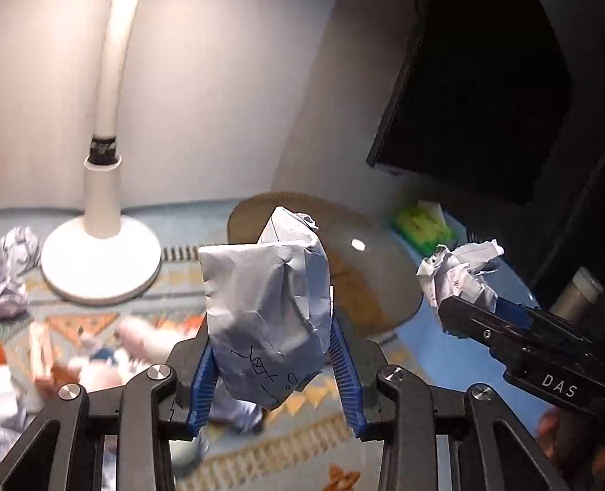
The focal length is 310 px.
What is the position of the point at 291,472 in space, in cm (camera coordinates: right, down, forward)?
(-0.5, 19.9, 21.6)

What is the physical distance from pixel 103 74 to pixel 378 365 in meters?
0.339

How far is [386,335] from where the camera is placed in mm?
404

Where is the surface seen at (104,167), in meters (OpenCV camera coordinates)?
(-0.223, -0.089, 0.289)

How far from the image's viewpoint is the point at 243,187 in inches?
19.47

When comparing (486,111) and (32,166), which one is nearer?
(32,166)

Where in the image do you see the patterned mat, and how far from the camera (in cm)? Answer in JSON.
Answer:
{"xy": [318, 422], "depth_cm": 26.8}

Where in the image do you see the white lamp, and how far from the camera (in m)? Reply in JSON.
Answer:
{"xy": [103, 247], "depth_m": 0.326}

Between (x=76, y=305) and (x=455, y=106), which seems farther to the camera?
(x=455, y=106)

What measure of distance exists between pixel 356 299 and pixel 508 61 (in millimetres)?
540

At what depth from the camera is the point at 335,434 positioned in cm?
26.1

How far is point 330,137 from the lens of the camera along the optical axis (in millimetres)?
512

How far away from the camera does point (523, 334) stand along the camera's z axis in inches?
5.12

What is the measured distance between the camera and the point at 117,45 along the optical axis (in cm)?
21.7

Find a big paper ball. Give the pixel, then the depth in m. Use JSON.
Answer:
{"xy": [265, 302], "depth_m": 0.090}

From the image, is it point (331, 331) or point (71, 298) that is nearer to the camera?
point (331, 331)

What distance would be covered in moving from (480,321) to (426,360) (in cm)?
26.7

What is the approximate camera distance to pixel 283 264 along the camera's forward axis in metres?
0.091

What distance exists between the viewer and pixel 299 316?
0.094m

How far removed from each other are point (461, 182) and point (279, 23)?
460mm
